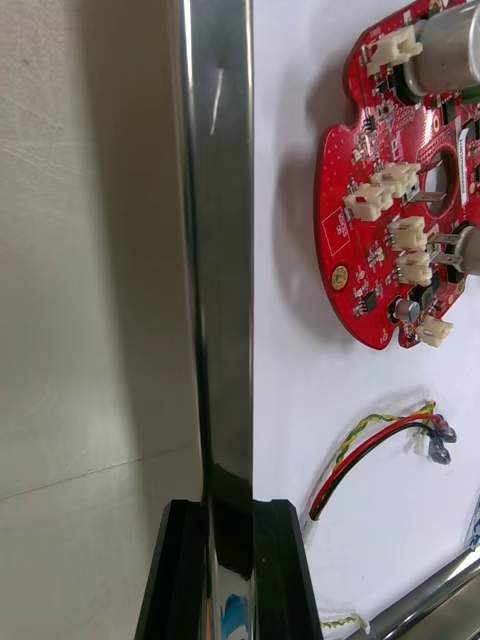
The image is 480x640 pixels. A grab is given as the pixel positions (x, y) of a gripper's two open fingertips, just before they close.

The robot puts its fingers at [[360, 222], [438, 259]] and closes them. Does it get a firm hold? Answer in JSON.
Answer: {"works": false, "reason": "blocked"}

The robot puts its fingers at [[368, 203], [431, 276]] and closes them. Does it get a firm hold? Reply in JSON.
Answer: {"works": false, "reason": "blocked"}

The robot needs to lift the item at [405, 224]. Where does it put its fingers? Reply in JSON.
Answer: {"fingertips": [[380, 269], [428, 239]]}

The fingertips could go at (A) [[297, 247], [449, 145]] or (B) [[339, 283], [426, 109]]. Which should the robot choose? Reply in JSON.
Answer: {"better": "A", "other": "blocked"}

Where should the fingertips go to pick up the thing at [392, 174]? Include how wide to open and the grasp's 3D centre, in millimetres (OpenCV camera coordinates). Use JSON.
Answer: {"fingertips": [[318, 233], [434, 153]], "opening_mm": 51, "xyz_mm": [43, -37, 112]}

